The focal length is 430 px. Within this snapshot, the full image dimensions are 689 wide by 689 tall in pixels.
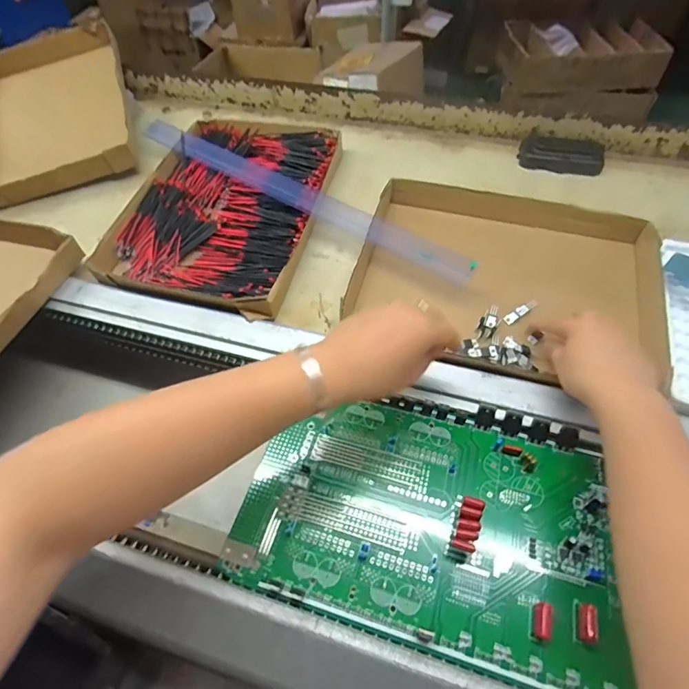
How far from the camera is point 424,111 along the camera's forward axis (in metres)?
0.636

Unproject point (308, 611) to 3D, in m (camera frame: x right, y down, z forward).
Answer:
(-0.026, 0.194, 0.315)

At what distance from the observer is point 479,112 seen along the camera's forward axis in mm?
616

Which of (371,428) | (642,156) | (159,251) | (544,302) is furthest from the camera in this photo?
(642,156)

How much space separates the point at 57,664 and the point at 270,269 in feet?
1.312

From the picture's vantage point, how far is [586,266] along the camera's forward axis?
48.2 centimetres

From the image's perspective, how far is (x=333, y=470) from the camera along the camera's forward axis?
376mm

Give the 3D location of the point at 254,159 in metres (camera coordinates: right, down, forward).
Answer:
(-0.128, -0.263, 0.615)

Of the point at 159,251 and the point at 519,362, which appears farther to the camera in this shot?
the point at 159,251

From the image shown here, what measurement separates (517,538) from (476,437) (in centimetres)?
8.7

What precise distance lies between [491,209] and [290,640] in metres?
0.478

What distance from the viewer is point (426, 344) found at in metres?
0.313

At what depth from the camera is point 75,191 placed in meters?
0.640

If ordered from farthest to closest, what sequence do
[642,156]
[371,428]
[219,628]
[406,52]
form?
1. [406,52]
2. [642,156]
3. [371,428]
4. [219,628]

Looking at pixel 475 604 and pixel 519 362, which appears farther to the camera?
pixel 519 362

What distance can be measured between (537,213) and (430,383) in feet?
0.858

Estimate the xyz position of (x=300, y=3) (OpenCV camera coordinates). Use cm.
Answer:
(-18.3, -140.6, 178.6)

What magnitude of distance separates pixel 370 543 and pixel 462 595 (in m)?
0.075

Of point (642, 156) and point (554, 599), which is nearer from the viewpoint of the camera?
point (554, 599)

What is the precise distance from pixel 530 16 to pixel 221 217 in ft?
8.223

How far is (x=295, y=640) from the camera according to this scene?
0.298 m

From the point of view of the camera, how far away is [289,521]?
351 mm

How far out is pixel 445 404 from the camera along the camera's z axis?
1.295 feet
